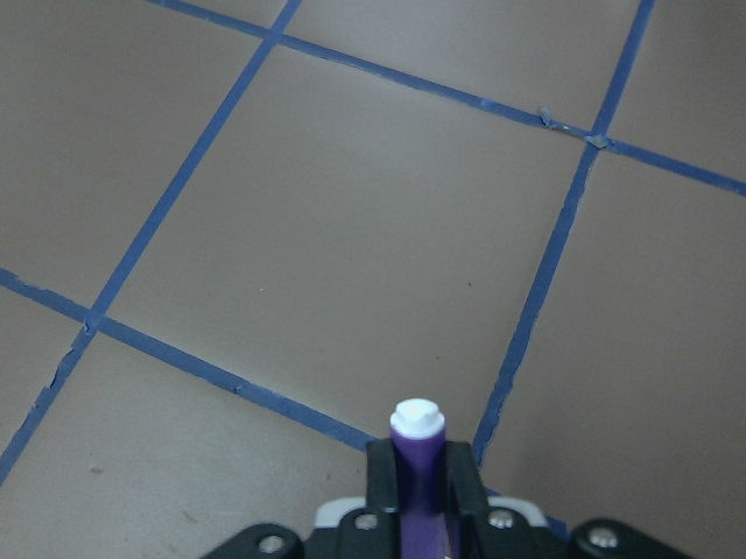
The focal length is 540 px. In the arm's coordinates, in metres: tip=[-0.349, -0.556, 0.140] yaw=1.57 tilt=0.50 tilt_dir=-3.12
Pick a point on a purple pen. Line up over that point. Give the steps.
Purple pen: pixel (417, 422)
Spot straight below the gripper: (408, 488)
Offset right in the picture ~ 0.000 m
Offset up in the picture ~ 0.013 m
Picture right, in the arm's axes = (cos(yaw), sin(yaw)) = (cos(1.57), sin(1.57)) = (0.001, 1.000)
Picture up, in the arm's axes = (-sin(yaw), cos(yaw)) = (-1.000, 0.001)
Move = offset right * picture right + offset up * picture up = 0.000 * (0.001, 1.000) + 0.013 * (-1.000, 0.001) = (-0.013, 0.000) m
Target = tip + move = (-0.349, -0.556) + (-0.013, 0.000) = (-0.362, -0.556) m
Distance to move = sqrt((-0.013)**2 + 0.000**2) = 0.013 m
Lined up already (within 0.02 m)? 0.013 < 0.02, so yes
